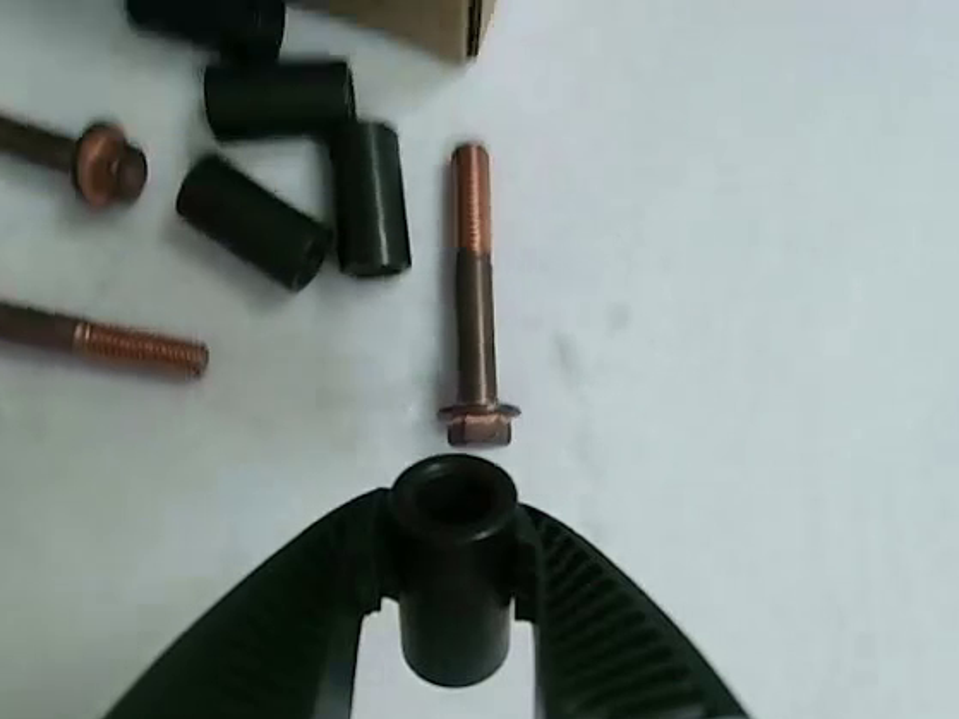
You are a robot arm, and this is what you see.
The width of the black sleeve is 2.0 cm.
The maximum extent of the black sleeve is roughly 3.9 cm.
Comparing how far the black sleeve and the loose bolt are from the camera, the nearer is the black sleeve.
